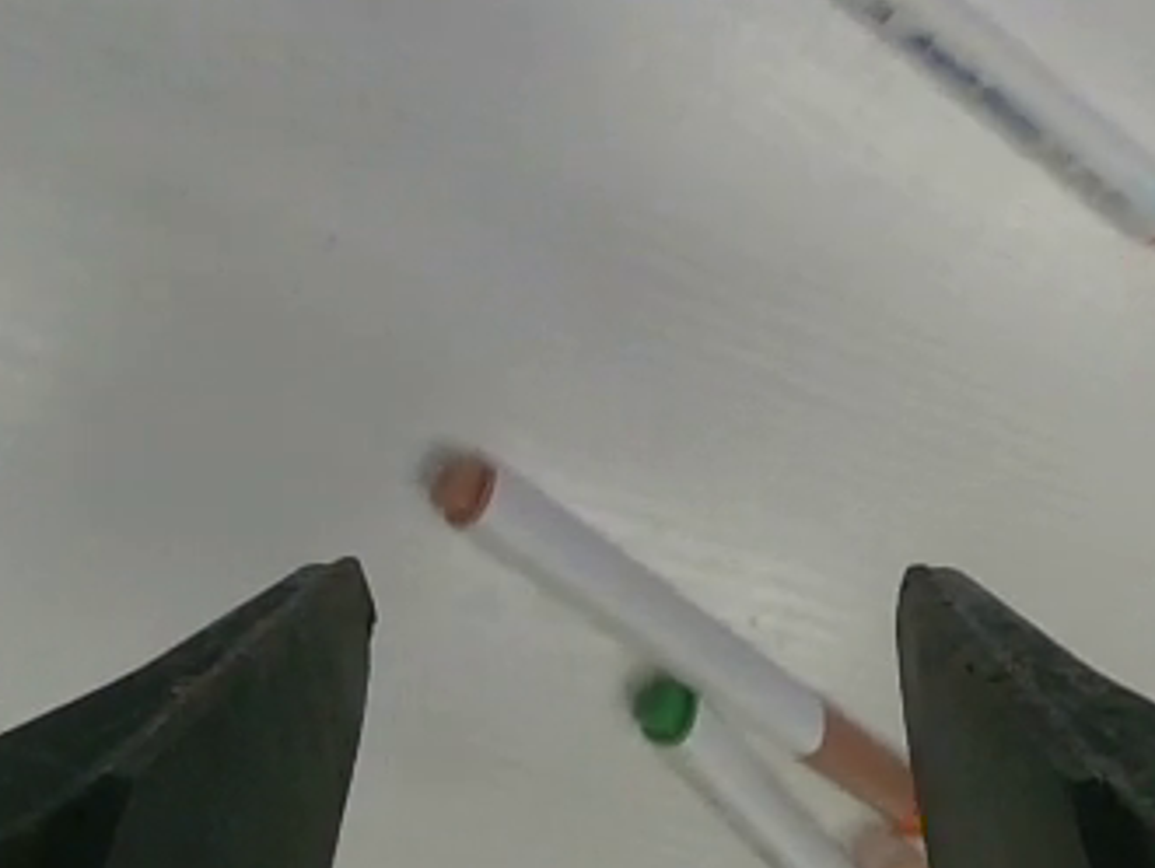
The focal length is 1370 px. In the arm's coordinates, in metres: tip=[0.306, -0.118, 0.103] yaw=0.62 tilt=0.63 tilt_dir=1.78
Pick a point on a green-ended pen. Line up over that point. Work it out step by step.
Green-ended pen: at (680, 722)
Going straight down, the gripper lands at: (496, 372)
Error right in the picture ≈ 0.032 m
Error up in the picture ≈ -0.072 m
Picture right, in the arm's axes = (cos(yaw), sin(yaw)) = (cos(0.62), sin(0.62)) = (0.814, 0.581)
Picture up, in the arm's axes = (-sin(yaw), cos(yaw)) = (-0.581, 0.814)
Move = error right × picture right + error up × picture up = 0.032 × (0.814, 0.581) + (-0.072) × (-0.581, 0.814) = (0.068, -0.040) m
New position = tip + move = (0.306, -0.118) + (0.068, -0.040) = (0.374, -0.158) m
Distance to move = √(0.068² + (-0.040)²) = 0.079 m
Lined up already (within 0.02 m)? 0.079 ≥ 0.02, so no
